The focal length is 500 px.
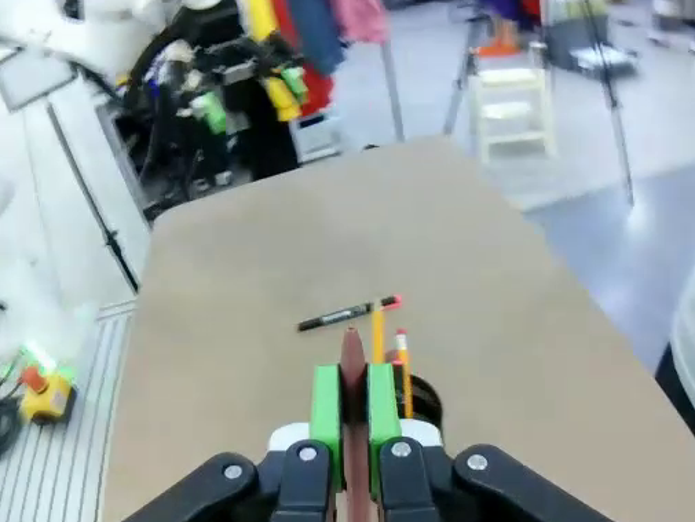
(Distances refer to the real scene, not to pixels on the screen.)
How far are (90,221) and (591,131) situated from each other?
2893 mm

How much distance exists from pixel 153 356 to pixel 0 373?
0.420 meters

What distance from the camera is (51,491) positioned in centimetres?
62.3

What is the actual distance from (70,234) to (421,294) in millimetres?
1724

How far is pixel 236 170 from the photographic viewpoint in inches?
128.95

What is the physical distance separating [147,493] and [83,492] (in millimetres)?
261

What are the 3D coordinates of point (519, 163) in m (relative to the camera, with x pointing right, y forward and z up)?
(0.995, 2.738, 0.564)

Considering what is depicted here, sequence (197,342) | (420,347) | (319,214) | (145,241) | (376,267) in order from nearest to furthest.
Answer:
1. (420,347)
2. (197,342)
3. (376,267)
4. (319,214)
5. (145,241)

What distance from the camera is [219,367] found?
1.944 ft

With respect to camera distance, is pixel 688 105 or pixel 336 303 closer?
pixel 336 303

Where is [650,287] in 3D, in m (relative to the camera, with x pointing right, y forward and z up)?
(1.237, 1.782, -0.108)

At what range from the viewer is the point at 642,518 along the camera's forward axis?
33.8 centimetres

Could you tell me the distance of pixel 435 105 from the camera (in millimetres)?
3494

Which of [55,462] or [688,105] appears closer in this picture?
[55,462]

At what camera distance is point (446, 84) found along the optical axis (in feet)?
12.469

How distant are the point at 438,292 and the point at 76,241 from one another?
175.3cm

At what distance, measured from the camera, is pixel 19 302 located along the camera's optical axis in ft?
2.473

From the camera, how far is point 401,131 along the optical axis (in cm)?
321.7

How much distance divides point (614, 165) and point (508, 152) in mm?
650

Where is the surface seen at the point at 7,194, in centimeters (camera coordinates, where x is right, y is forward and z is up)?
(-60.3, 73.8, 11.6)

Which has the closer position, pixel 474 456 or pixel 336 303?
pixel 474 456

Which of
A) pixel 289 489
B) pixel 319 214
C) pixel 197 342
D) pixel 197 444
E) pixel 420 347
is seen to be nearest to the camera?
pixel 289 489

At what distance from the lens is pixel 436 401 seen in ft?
1.263
